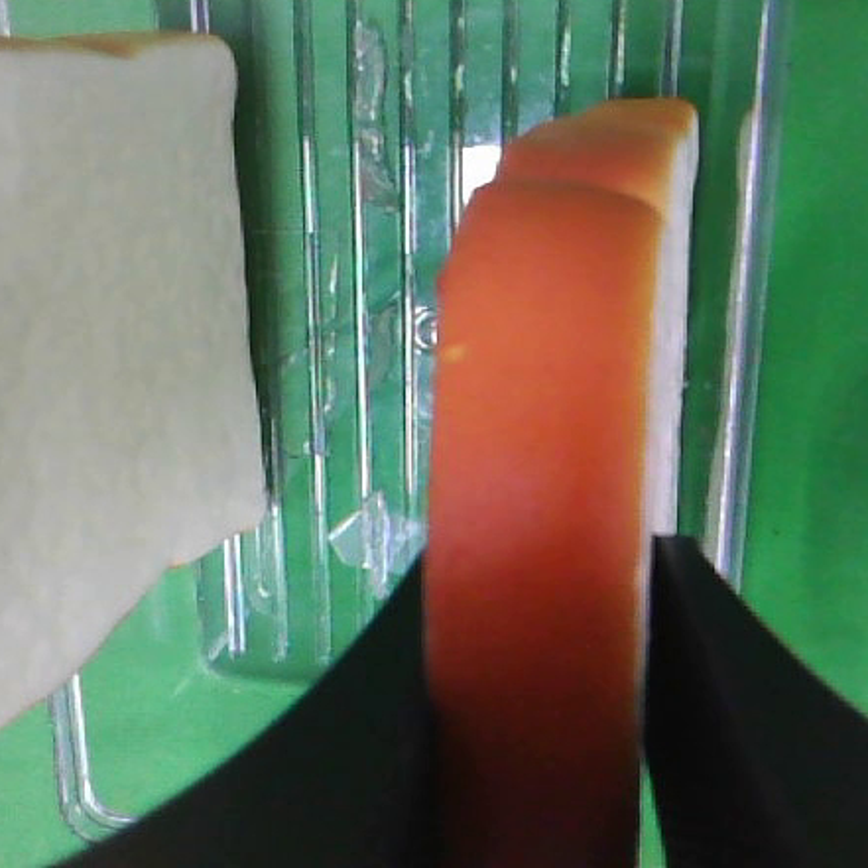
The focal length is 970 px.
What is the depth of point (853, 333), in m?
0.21
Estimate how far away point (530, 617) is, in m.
0.08
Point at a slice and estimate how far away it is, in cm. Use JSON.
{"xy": [93, 406], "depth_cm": 16.2}
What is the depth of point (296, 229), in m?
0.22
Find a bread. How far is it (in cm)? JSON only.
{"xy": [558, 386], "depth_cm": 7.7}
